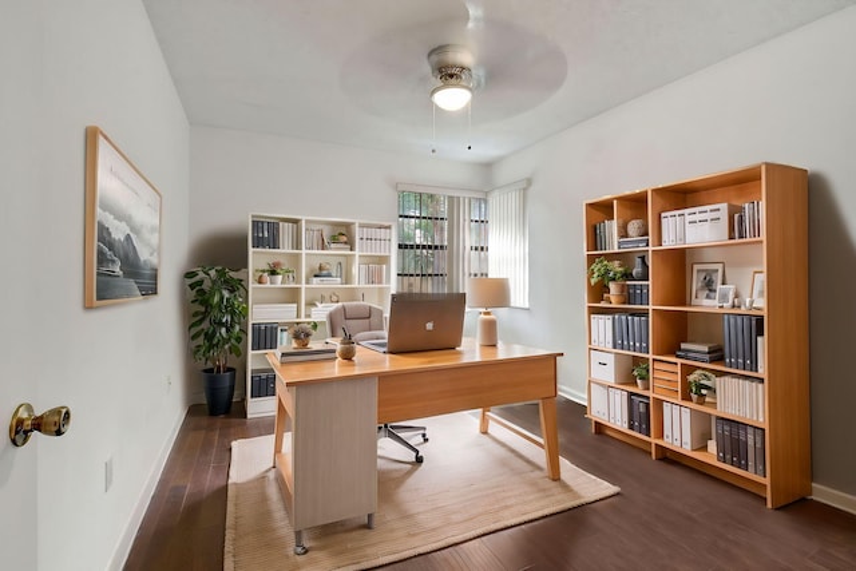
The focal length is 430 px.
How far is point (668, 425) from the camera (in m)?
2.939
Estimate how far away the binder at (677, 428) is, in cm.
287.1
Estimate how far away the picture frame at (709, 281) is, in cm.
296.5
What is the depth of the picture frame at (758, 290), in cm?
260.4
